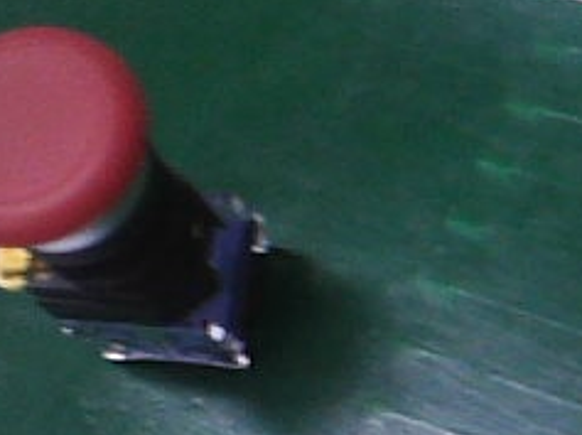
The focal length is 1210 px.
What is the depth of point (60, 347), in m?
0.262
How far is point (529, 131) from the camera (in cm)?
25.9
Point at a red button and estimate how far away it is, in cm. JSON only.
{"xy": [30, 126], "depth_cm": 18.5}
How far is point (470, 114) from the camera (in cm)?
26.3
